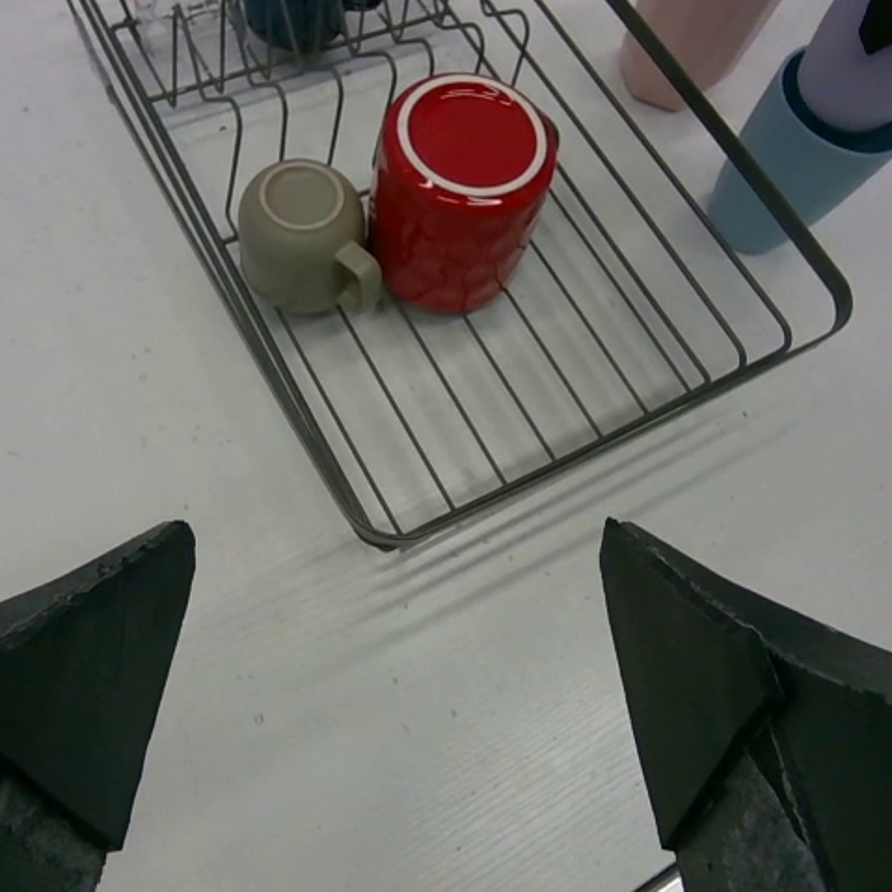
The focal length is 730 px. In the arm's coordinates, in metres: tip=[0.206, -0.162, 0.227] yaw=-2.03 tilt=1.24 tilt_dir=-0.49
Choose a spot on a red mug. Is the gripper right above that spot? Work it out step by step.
Red mug: pixel (466, 148)
Spot straight below the gripper: (358, 677)
Error right in the picture ≈ 0.037 m
Error up in the picture ≈ 0.219 m
Picture right, in the arm's axes = (cos(yaw), sin(yaw)) = (cos(-2.03), sin(-2.03)) = (-0.443, -0.896)
Picture up, in the arm's axes = (-sin(yaw), cos(yaw)) = (0.896, -0.443)
Move = error right · picture right + error up · picture up = 0.037 · (-0.443, -0.896) + 0.219 · (0.896, -0.443) = (0.180, -0.130) m
Target = tip + move = (0.206, -0.162) + (0.180, -0.130) = (0.386, -0.292) m
Length of the move = √(0.180² + (-0.130)²) = 0.222 m
Lined up (within 0.02 m)? 0.222 ≥ 0.02, so no
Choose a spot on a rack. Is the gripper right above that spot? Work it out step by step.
Rack: pixel (632, 315)
Spot straight below the gripper: (358, 677)
Error right in the picture ≈ 0.156 m
Error up in the picture ≈ 0.209 m
Picture right, in the arm's axes = (cos(yaw), sin(yaw)) = (cos(-2.03), sin(-2.03)) = (-0.443, -0.896)
Picture up, in the arm's axes = (-sin(yaw), cos(yaw)) = (0.896, -0.443)
Move = error right · picture right + error up · picture up = 0.156 · (-0.443, -0.896) + 0.209 · (0.896, -0.443) = (0.118, -0.232) m
Target = tip + move = (0.206, -0.162) + (0.118, -0.232) = (0.324, -0.394) m
Length of the move = √(0.118² + (-0.232)²) = 0.260 m
Lined up (within 0.02 m)? 0.260 ≥ 0.02, so no
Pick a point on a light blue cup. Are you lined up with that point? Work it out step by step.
Light blue cup: pixel (818, 164)
Spot straight below the gripper: (358, 677)
Error right in the picture ≈ 0.227 m
Error up in the picture ≈ 0.248 m
Picture right, in the arm's axes = (cos(yaw), sin(yaw)) = (cos(-2.03), sin(-2.03)) = (-0.443, -0.896)
Picture up, in the arm's axes = (-sin(yaw), cos(yaw)) = (0.896, -0.443)
Move = error right · picture right + error up · picture up = 0.227 · (-0.443, -0.896) + 0.248 · (0.896, -0.443) = (0.122, -0.313) m
Target = tip + move = (0.206, -0.162) + (0.122, -0.313) = (0.328, -0.475) m
Length of the move = √(0.122² + (-0.313)²) = 0.336 m
Lined up (within 0.02 m)? 0.336 ≥ 0.02, so no
